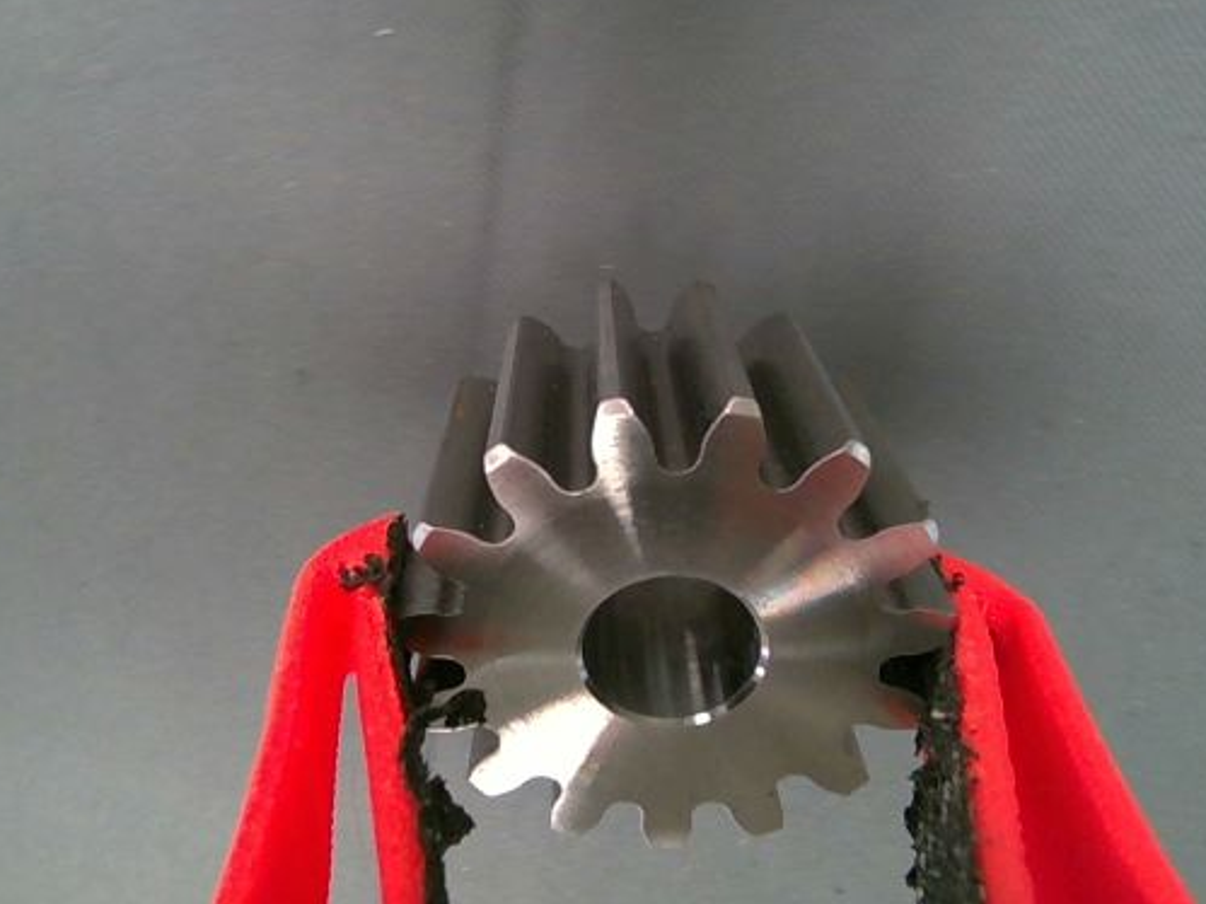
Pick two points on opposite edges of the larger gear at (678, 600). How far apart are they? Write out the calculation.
True size: about 5.2 cm
Edges: (557, 339), (782, 823)
Size in pixels = sqrt((782 - 557)^2 + (823 - 339)^2) = 534 px
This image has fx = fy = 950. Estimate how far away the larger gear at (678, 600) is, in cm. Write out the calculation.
Distance from the camera = focal length * true size / size in pixels = 950 * 5.2 / 534 = 9.3 cm
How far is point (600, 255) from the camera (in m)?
0.15
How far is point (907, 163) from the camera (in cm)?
14.0
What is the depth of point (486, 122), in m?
0.14
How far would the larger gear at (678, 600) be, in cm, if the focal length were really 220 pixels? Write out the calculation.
Distance from the camera = focal length * true size / size in pixels = 220 * 5.2 / 534 = 2.1 cm
